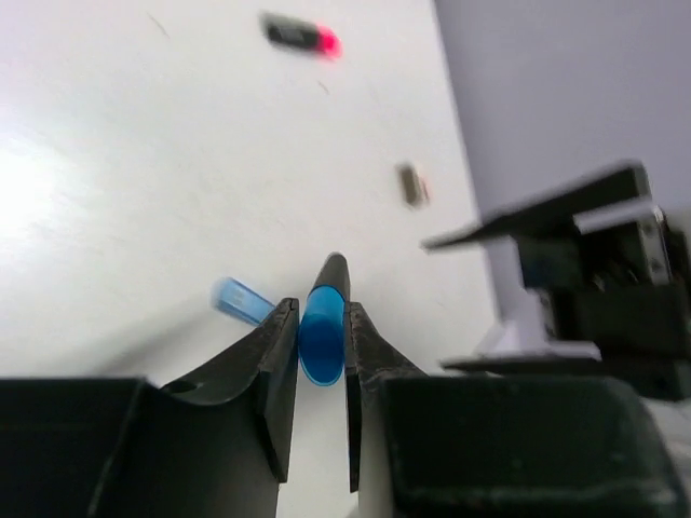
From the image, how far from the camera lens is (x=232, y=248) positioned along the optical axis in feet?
1.271

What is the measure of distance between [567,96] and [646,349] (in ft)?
2.158

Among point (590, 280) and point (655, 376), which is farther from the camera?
point (590, 280)

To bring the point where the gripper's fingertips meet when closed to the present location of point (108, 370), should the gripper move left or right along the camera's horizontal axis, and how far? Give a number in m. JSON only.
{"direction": "left", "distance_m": 0.157}

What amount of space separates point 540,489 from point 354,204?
1.684ft

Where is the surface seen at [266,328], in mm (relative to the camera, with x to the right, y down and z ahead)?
(-19, 17, 111)

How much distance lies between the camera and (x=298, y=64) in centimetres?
47.7

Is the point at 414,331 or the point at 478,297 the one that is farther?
the point at 478,297

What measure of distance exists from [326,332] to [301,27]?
0.440 meters

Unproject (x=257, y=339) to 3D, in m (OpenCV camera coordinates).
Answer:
(-0.020, 0.019, 0.105)

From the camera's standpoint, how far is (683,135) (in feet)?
2.197

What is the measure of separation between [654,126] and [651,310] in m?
0.629

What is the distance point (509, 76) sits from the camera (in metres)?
0.783

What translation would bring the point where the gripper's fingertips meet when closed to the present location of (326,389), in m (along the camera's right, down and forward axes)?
(0.003, 0.005, -0.076)

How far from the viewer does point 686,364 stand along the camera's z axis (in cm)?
21.3

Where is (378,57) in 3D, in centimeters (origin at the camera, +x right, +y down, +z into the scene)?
(5.9, -29.6, 60.8)

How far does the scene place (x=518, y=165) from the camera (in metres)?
0.824

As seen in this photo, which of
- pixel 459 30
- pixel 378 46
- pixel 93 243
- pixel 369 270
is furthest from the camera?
pixel 459 30

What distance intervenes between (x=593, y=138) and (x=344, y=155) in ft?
1.634

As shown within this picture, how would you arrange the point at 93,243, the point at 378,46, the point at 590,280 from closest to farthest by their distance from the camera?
the point at 590,280
the point at 93,243
the point at 378,46

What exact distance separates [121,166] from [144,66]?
0.288ft

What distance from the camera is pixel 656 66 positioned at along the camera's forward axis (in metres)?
0.661

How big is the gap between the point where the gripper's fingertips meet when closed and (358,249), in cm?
38.6

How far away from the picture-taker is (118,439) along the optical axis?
32mm

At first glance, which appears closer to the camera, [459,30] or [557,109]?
[557,109]

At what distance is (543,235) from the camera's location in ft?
0.931

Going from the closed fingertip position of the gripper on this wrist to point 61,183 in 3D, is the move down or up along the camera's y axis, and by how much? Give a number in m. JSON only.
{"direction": "up", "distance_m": 0.070}
